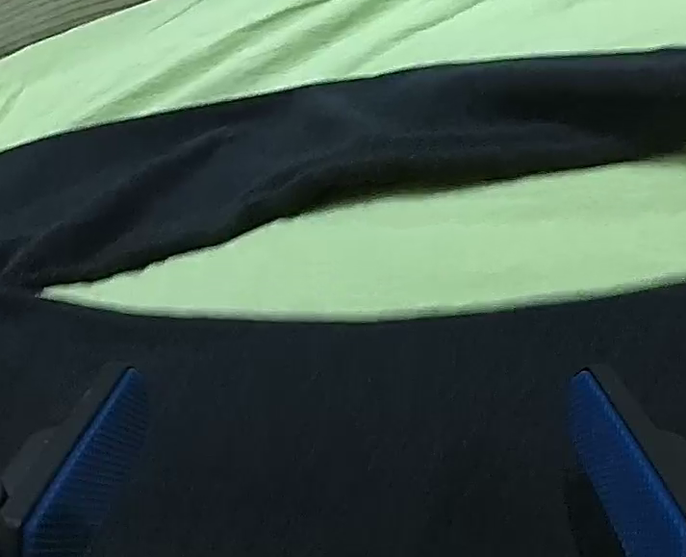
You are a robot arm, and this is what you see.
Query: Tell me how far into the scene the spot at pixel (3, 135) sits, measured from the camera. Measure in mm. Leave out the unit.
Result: 465
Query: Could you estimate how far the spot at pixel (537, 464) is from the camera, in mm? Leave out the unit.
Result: 145
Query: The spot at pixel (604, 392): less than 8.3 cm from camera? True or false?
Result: False.
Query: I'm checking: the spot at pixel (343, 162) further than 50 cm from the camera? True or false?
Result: False.
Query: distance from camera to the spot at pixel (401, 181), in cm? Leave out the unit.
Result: 24
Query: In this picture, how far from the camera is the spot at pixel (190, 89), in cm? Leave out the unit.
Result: 42
